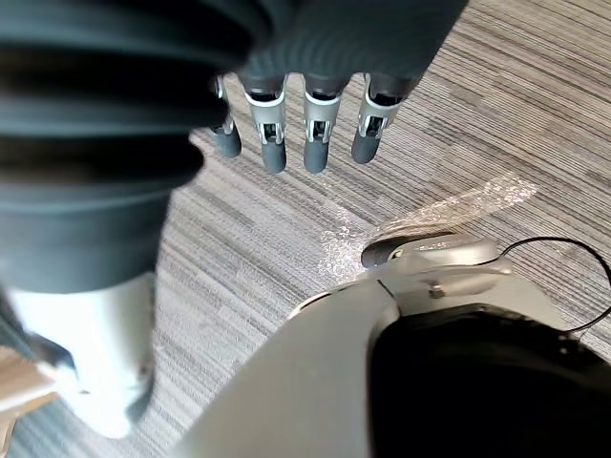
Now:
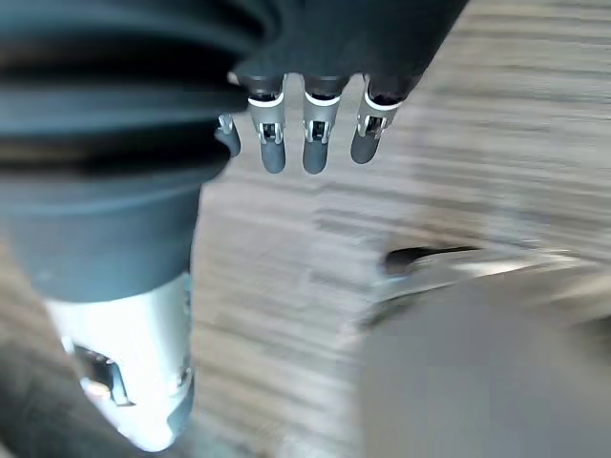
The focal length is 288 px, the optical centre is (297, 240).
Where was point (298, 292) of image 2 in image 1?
[197, 215]
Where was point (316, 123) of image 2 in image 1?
on the gripper
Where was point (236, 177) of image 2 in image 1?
hidden
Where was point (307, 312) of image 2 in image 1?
[200, 235]
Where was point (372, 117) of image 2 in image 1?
on the gripper
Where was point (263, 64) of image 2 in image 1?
on the gripper
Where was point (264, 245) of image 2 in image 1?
hidden
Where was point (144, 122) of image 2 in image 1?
on the gripper
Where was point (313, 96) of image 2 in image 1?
on the gripper
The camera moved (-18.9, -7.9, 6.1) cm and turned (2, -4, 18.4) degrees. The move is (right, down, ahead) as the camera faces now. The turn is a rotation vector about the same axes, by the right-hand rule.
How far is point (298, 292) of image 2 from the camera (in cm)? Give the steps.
In image 1: (197, 215)
Lens distortion: small
Corrected for the turn = (197, 215) rotated by (-2, 4, -18.4) degrees = (218, 254)
Disparity in x = 218 − 298 = -80 px
Pixels from centre = 218 − 297 = -79 px
Depth = (focal length × move right − pixels from centre × move ahead) / disparity = (288 × (-18.9) − (-79) × 6.1) / (-80) = (-5443.2 − (-481.9)) / (-80) = -4961.3 / (-80) = 62.0 cm
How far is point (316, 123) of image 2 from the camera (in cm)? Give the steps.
In image 1: it moves with the camera, so can't triangulate
Estimated depth ≈ 14.5 cm
